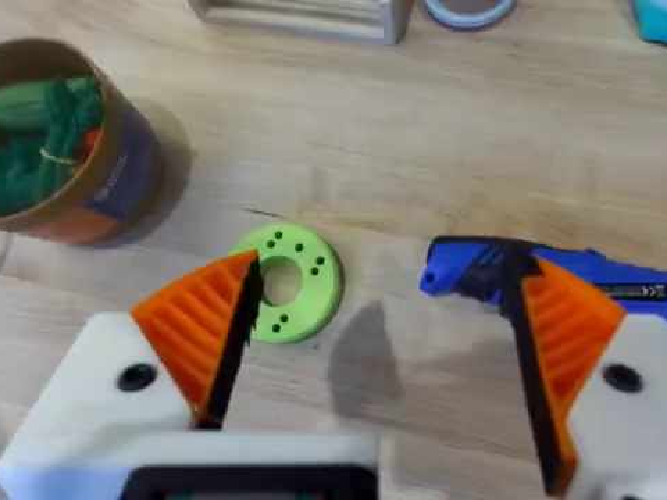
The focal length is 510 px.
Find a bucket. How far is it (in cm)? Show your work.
Position in the image: (97, 206)
Edge pixels: (23, 233), (62, 44)
Size in the image = sqrt((62 - 23)**2 + (233 - 44)**2) = 193 px
Real size ~ 13.4 cm
Distance = focal length * real size / size in the image = 510 * 13.4 / 193 = 35.4 cm
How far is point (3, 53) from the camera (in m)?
0.36
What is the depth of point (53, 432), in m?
0.13
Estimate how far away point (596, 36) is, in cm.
41.0
